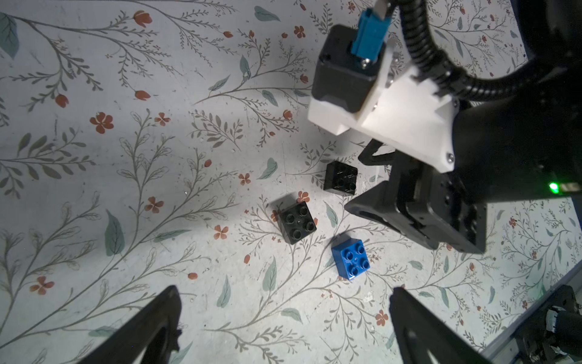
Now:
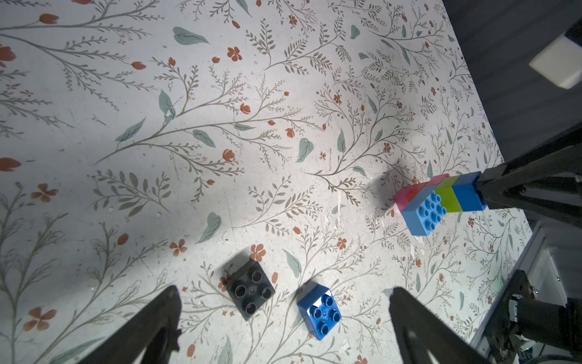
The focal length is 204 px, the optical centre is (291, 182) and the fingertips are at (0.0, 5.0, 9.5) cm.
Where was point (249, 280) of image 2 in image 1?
[297, 212]
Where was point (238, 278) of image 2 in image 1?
[288, 210]
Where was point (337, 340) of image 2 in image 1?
[363, 290]
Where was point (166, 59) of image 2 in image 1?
[248, 32]
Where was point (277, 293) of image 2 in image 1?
[315, 235]
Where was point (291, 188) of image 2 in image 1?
[335, 152]
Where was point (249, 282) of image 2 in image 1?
[297, 214]
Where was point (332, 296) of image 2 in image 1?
[364, 248]
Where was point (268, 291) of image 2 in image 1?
[312, 226]
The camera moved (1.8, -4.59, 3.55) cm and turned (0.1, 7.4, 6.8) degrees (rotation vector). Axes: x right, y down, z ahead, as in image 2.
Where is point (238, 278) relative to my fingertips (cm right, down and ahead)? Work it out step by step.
Match in image 1: (288, 210)
Lens distortion: small
Corrected for the turn = (288, 210) rotated by (-0.1, -7.4, -6.8) degrees = (265, 212)
Parallax in y = 212 − 278 = -66 px
Pixels from centre = 212 − 182 = 30 px
Depth = (focal length × move down − pixels from centre × move ahead) / parallax = (204 × (-4.59) − 30 × 3.55) / (-66) = (-936.36 − 106.5) / (-66) = -1042.86 / (-66) = 15.8 cm
Right of the camera ≈ -4.1 cm
Down from the camera ≈ 7.0 cm
From the fingertips = (right, down, depth) − fingertips = (-4.1, 7.0, 15.8) − (0.0, 5.0, 9.5) = (-4.1, 2.0, 6.3) cm
Between the fingers? no
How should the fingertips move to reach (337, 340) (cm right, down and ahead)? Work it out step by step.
Match in image 1: (363, 290)
Lens distortion: small
Corrected for the turn = (363, 290) rotated by (-0.1, -7.4, -6.8) degrees = (346, 279)
Parallax in y = 279 − 340 = -61 px
Pixels from centre = 279 − 182 = 97 px
Depth = (focal length × move down − pixels from centre × move ahead) / parallax = (204 × (-4.59) − 97 × 3.55) / (-61) = (-936.36 − 344.35) / (-61) = -1280.71 / (-61) = 21.0 cm
Right of the camera ≈ 4.8 cm
Down from the camera ≈ 15.3 cm
From the fingertips = (right, down, depth) − fingertips = (4.8, 15.3, 21.0) − (0.0, 5.0, 9.5) = (4.8, 10.3, 11.5) cm
Between the fingers? no
